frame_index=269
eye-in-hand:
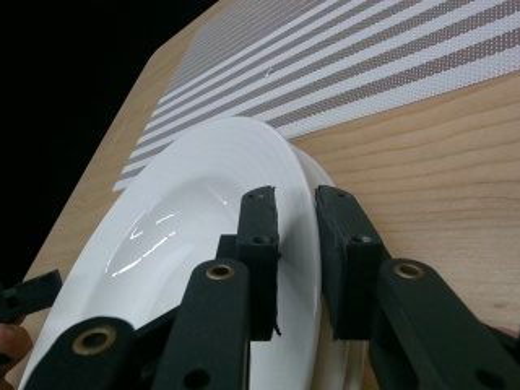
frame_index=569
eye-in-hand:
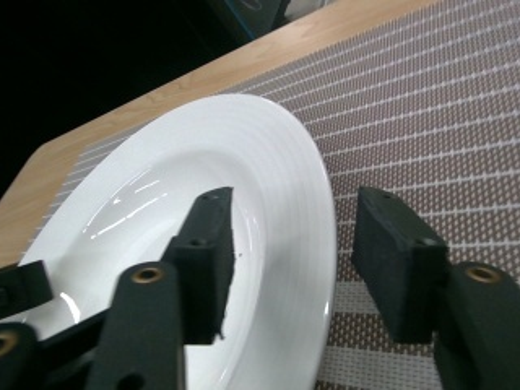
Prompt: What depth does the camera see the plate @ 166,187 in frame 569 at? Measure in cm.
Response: 20.1 cm

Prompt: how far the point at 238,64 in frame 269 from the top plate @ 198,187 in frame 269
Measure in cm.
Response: 22.2 cm

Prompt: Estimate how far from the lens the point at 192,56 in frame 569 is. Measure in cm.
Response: 136.7 cm

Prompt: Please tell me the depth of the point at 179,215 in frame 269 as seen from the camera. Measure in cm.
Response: 20.3 cm

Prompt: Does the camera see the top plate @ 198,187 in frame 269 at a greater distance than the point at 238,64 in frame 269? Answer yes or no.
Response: No

